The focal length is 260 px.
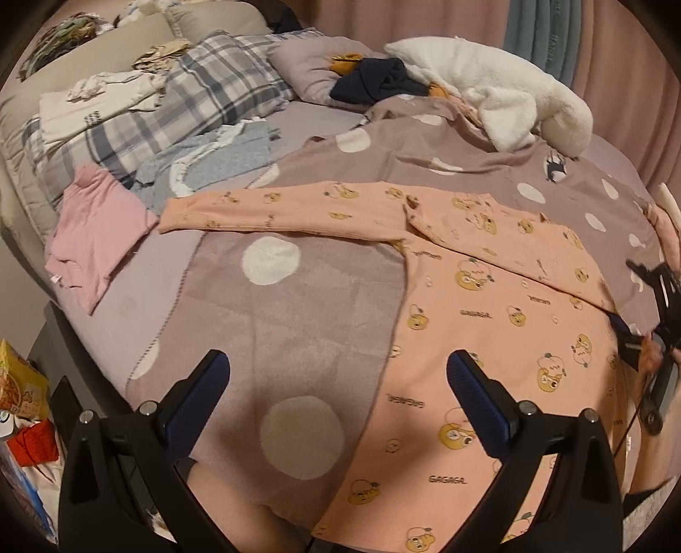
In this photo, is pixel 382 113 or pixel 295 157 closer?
pixel 295 157

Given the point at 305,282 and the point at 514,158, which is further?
the point at 514,158

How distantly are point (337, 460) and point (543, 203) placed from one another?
50.1cm

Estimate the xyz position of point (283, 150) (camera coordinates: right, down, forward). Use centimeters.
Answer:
(-10.5, -23.6, 43.4)

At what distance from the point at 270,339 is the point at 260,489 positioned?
12.7 cm

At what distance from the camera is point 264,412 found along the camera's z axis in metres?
0.17

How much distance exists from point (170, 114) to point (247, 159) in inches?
8.02

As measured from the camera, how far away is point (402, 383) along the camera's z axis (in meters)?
0.18

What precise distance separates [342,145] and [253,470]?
1.523 ft

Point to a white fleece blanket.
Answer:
(502, 89)

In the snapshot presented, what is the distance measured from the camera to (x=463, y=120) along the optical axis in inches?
17.28

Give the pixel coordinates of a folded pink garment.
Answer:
(98,230)

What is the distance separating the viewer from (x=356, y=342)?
8.31 inches

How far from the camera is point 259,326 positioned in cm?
21.9

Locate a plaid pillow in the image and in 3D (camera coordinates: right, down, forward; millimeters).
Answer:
[204,94], at (-281, -381, 386)

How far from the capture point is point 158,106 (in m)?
0.32

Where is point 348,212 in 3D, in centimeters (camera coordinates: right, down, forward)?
(0.9, -7.4, 28.9)

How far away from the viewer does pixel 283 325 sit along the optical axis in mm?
221

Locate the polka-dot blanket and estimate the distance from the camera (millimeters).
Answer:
[298, 323], 222 millimeters

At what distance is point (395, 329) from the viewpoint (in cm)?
21.8

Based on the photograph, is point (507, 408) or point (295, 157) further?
point (295, 157)
